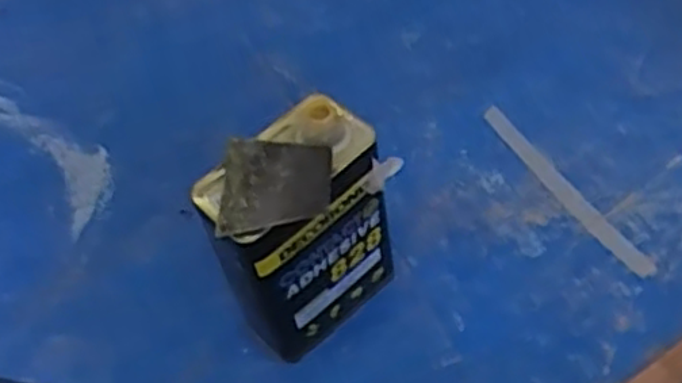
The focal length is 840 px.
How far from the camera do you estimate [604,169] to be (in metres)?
1.024

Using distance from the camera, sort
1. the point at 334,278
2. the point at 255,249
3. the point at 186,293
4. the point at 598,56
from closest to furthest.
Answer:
1. the point at 255,249
2. the point at 334,278
3. the point at 186,293
4. the point at 598,56

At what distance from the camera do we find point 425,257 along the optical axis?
96.2 cm

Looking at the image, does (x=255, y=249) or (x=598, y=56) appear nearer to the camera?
(x=255, y=249)

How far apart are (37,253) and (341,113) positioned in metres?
0.488

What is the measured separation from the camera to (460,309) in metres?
0.906

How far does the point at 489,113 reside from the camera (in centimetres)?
108.5

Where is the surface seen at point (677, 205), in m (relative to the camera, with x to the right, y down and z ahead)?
(0.396, 0.016, 0.973)

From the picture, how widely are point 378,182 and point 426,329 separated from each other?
0.653 ft

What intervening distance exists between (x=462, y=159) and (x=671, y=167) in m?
0.256

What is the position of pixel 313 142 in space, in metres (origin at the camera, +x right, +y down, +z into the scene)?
(-0.025, -0.045, 0.775)

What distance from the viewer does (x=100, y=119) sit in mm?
1217

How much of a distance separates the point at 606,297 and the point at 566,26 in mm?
478

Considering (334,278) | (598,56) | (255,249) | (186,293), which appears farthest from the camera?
(598,56)

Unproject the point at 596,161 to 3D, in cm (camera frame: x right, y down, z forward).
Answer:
(31.7, -3.7, 103.1)

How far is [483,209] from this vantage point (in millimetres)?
1018

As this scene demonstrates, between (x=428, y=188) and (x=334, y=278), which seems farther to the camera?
(x=428, y=188)

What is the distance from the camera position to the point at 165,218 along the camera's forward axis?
1.072 metres

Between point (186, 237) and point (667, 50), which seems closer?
point (186, 237)

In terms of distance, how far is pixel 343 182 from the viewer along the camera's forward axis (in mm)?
773

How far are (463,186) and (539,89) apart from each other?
193 mm

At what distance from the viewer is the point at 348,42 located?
1.206 metres

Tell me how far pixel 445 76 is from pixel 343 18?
17.0 centimetres
